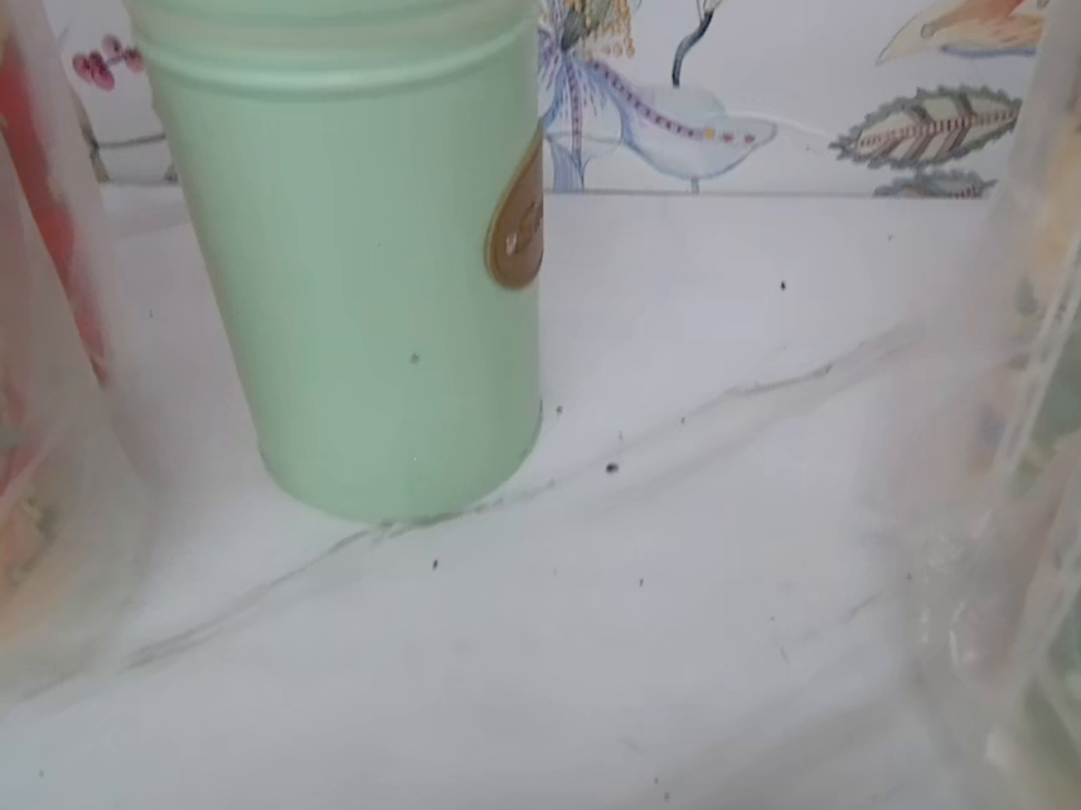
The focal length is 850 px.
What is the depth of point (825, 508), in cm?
29.2
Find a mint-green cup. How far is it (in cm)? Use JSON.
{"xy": [347, 100], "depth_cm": 18.5}
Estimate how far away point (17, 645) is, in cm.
23.5
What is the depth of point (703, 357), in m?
0.348
